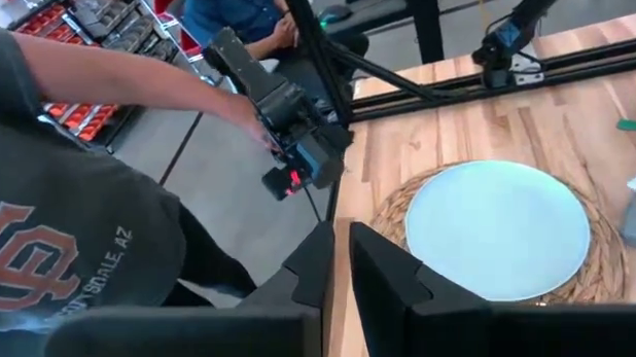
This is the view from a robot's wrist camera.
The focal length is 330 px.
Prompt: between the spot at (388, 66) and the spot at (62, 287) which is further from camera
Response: The spot at (388, 66) is the farther one.

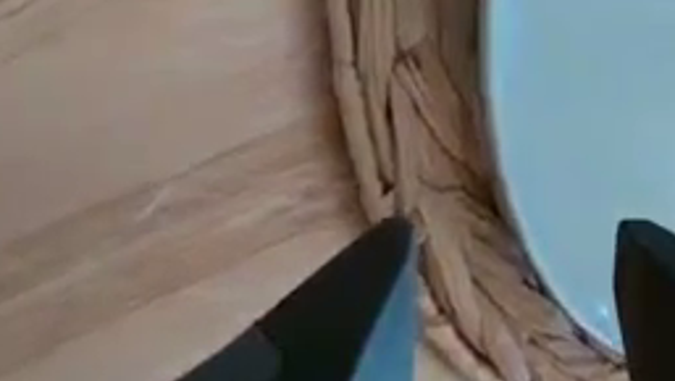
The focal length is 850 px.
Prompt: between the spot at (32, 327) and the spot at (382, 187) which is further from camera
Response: The spot at (382, 187) is the farther one.

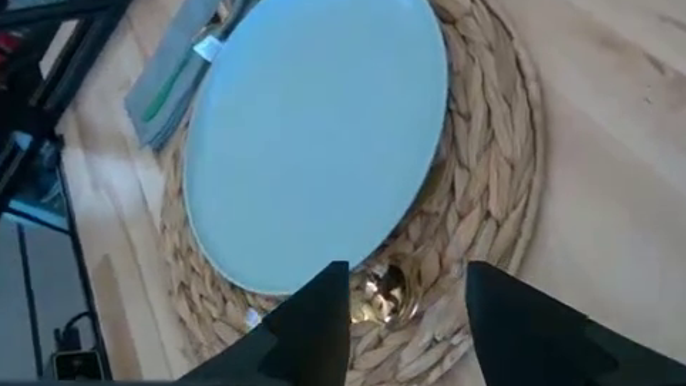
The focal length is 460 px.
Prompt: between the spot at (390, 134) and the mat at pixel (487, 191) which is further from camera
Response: The spot at (390, 134) is the farther one.

